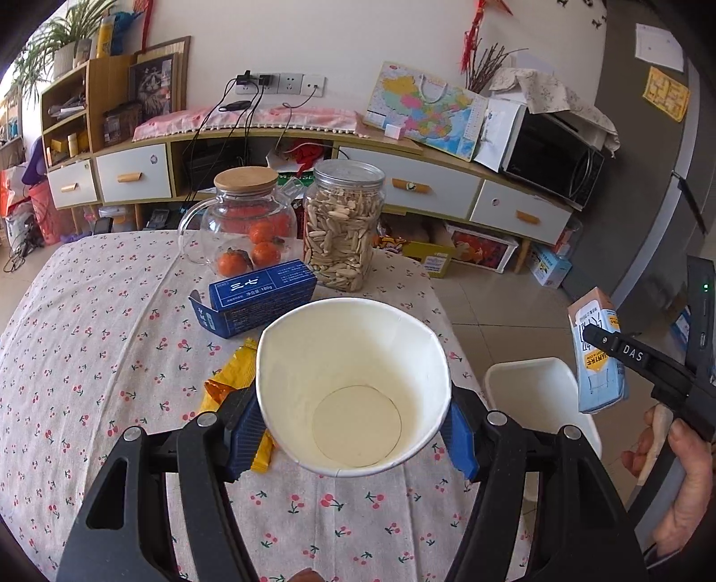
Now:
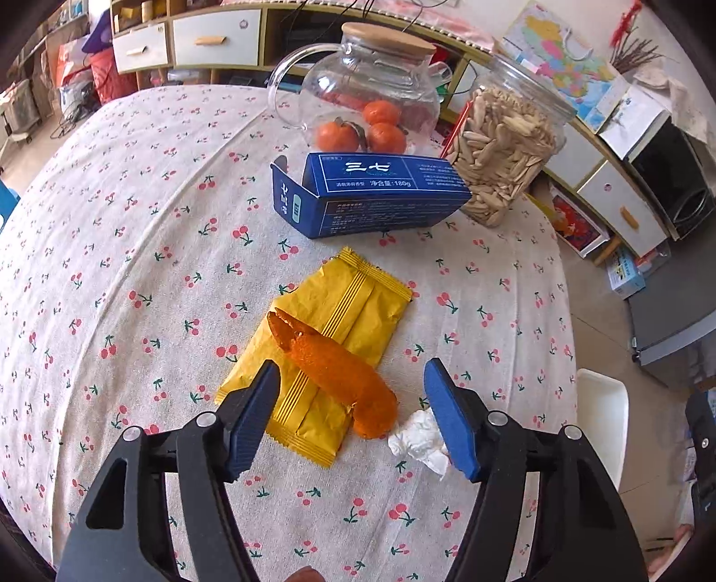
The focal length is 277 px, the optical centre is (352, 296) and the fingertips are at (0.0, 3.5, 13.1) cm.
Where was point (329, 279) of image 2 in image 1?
[240, 360]
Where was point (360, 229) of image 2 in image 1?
[255, 324]
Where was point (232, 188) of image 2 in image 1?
[171, 316]
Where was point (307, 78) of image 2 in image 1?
[202, 224]
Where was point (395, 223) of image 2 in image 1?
[276, 313]
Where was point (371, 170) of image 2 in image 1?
[246, 286]
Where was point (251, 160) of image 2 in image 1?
[179, 292]
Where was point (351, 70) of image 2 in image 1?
[225, 214]
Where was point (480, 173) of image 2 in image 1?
[331, 257]
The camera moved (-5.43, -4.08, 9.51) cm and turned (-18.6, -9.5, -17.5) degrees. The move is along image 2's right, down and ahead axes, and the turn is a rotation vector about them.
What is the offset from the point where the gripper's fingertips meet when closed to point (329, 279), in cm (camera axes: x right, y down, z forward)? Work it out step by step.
Same point in image 1: (240, 360)
Lens distortion: too large to triangulate
Depth ≈ 17.5 cm
Right of the camera = (x - centre x) · depth / focal length = (329 - 352) · 17.5 / 277 = -1.5 cm
Down from the camera = (y - centre y) · depth / focal length = (279 - 296) · 17.5 / 277 = -1.1 cm
From the fingertips = (right, down, depth) - fingertips = (-1.5, -1.1, 17.5) - (0.0, 3.5, 13.1) = (-1.5, -4.6, 4.4) cm
Between the fingers? no
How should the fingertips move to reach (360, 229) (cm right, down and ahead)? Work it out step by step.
Same point in image 1: (255, 324)
Lens distortion: too large to triangulate
Depth ≈ 19.8 cm
Right of the camera = (x - centre x) · depth / focal length = (360 - 352) · 19.8 / 277 = 0.6 cm
Down from the camera = (y - centre y) · depth / focal length = (229 - 296) · 19.8 / 277 = -4.8 cm
From the fingertips = (right, down, depth) - fingertips = (0.6, -4.8, 19.8) - (0.0, 3.5, 13.1) = (0.6, -8.3, 6.7) cm
Between the fingers? no
